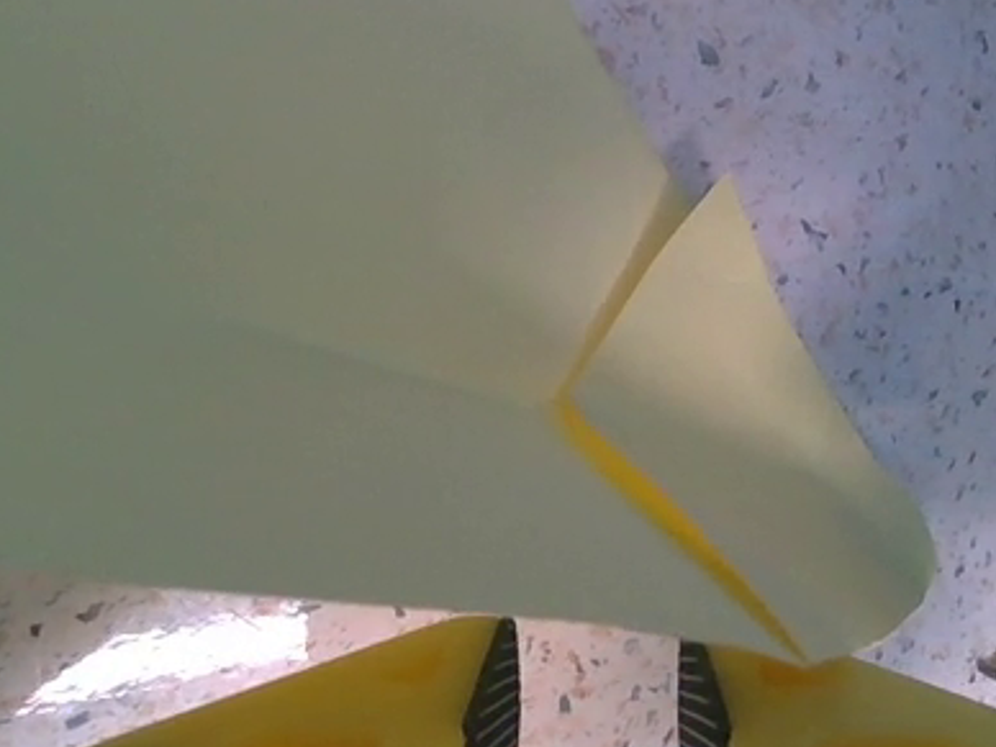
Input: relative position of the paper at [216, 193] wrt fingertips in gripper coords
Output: left by 4.0 cm, up by 3.5 cm, forward by 3.0 cm
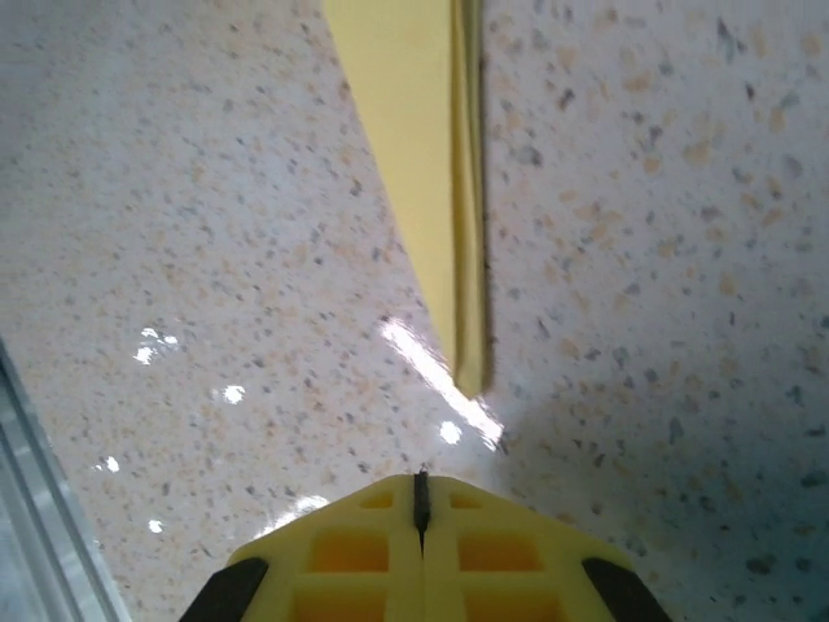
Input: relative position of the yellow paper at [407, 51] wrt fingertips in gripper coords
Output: left by 0.4 cm, up by 7.5 cm, forward by 6.1 cm
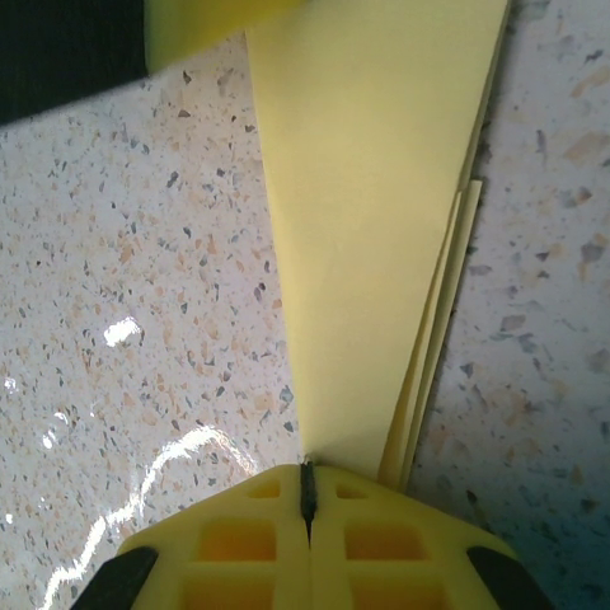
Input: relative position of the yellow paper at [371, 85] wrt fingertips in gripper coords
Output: right by 0.9 cm, up by 6.9 cm, forward by 2.0 cm
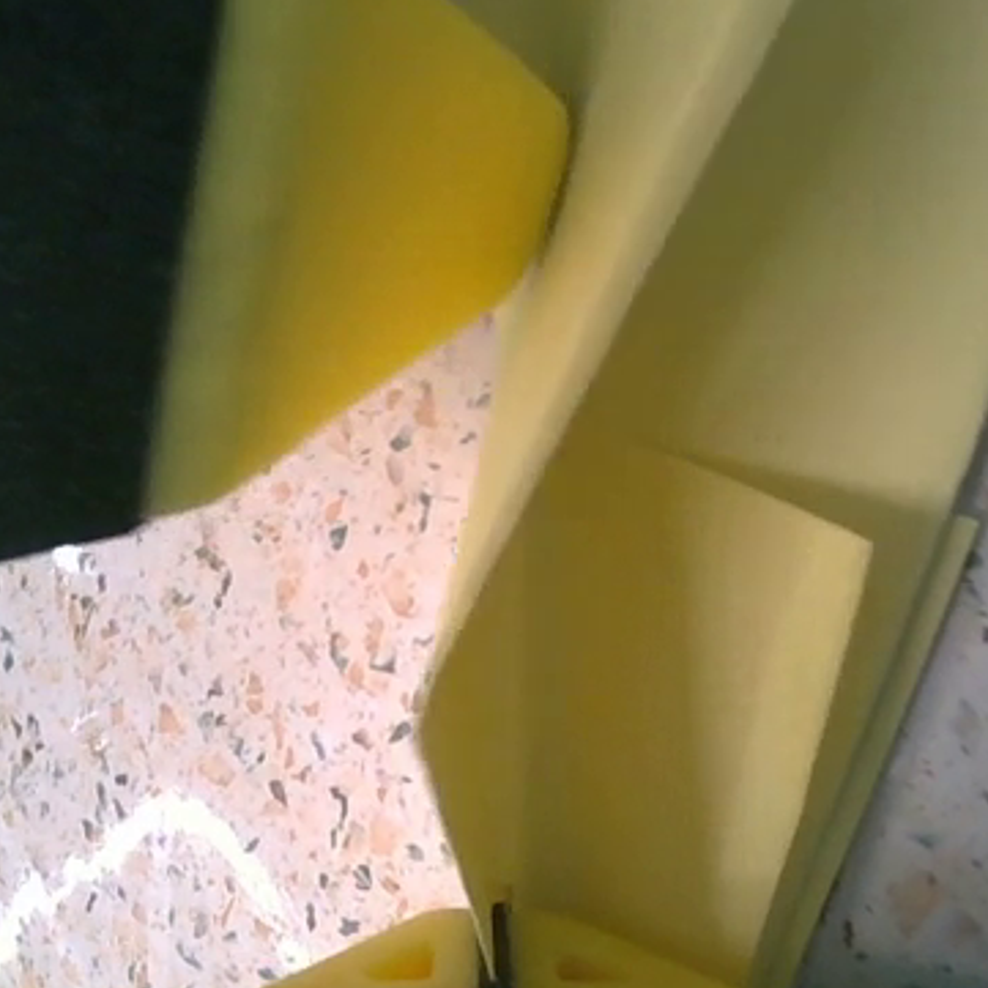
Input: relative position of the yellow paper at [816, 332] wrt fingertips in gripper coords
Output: right by 2.3 cm, up by 5.3 cm, forward by 1.1 cm
